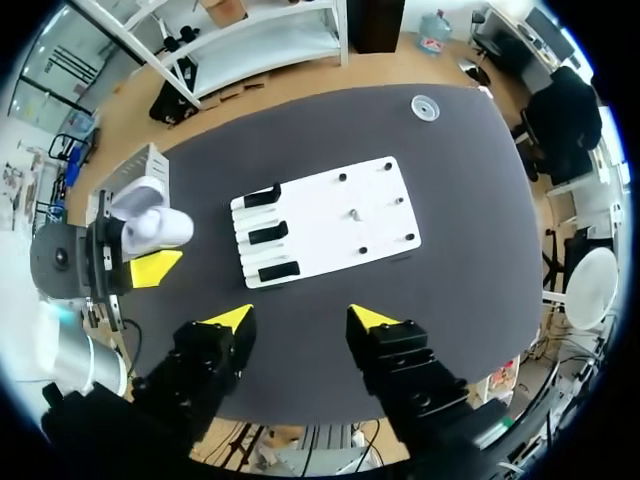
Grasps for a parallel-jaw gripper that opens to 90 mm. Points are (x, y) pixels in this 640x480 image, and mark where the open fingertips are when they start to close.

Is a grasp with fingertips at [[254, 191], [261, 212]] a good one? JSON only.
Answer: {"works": true}

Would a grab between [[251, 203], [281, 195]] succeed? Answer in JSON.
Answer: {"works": false, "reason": "too_narrow"}

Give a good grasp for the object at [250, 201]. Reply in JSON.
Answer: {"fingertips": [[263, 187], [268, 211]]}

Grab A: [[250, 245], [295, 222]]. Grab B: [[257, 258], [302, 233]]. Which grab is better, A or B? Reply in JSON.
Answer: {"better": "A", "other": "slips"}

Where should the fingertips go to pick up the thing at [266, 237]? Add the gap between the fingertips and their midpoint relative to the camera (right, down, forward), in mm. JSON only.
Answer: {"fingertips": [[270, 222], [275, 247]], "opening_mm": 42, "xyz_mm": [-56, 3, 338]}

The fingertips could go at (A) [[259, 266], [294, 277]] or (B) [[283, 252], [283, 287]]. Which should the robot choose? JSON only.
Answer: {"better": "B", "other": "finger_hits_object"}

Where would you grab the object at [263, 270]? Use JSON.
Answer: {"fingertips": [[279, 257], [285, 283]]}

